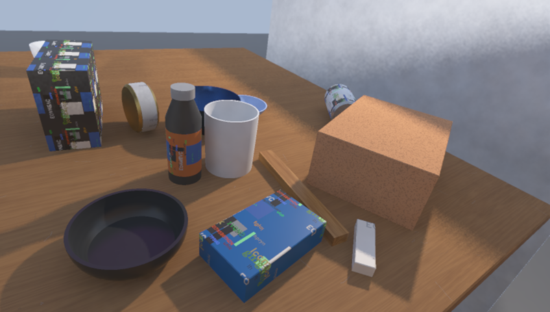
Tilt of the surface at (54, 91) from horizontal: 90 degrees
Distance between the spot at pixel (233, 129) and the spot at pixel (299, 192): 13.0 cm
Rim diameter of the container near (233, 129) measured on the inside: 7.6 cm
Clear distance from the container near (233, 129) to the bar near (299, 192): 1.7 cm
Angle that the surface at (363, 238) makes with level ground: 0 degrees
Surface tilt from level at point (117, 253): 0 degrees
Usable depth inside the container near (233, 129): 9.1 cm
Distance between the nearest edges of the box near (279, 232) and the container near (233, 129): 8.7 cm
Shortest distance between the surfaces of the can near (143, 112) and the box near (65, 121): 3.8 cm
